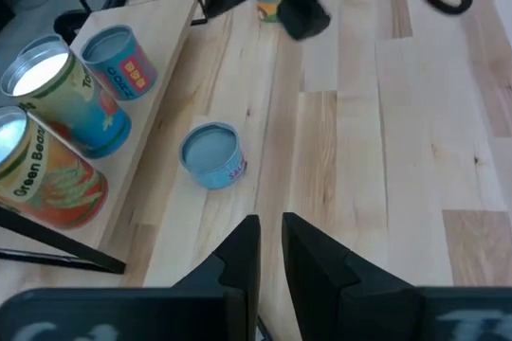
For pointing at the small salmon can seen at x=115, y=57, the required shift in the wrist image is up.
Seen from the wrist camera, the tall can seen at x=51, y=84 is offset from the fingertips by seventeen centimetres left.
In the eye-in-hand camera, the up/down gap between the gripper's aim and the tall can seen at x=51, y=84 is four centimetres up.
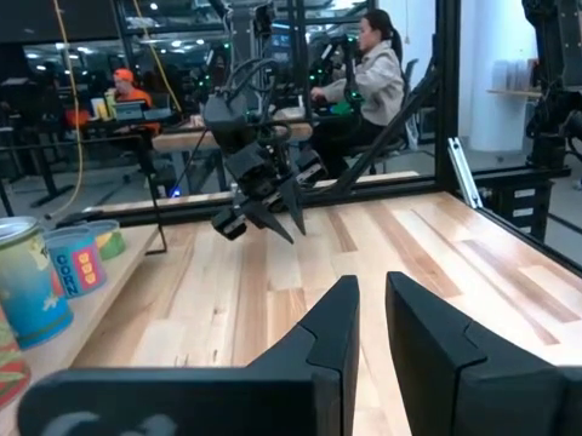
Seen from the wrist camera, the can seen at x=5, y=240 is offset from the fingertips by twenty-seven centimetres left.
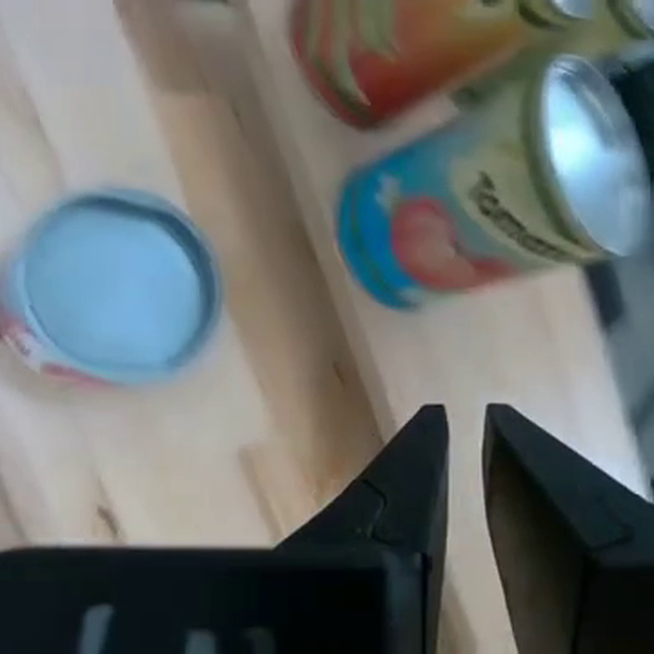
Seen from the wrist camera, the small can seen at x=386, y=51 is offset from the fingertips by two centimetres left.
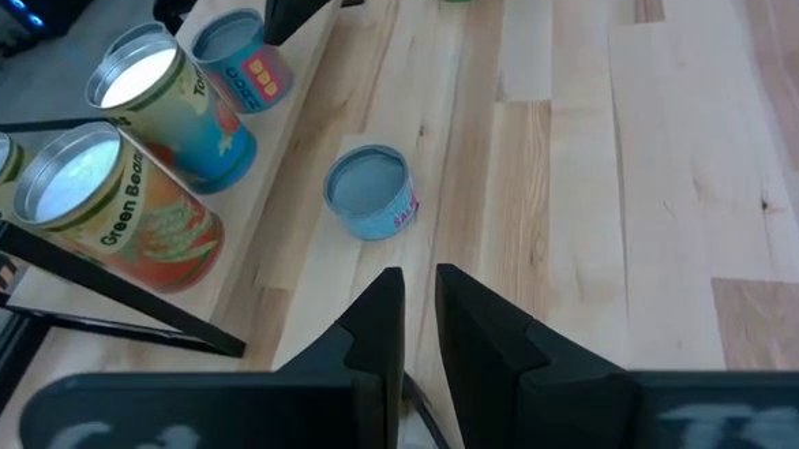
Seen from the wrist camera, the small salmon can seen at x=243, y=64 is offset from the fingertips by twelve centimetres left.
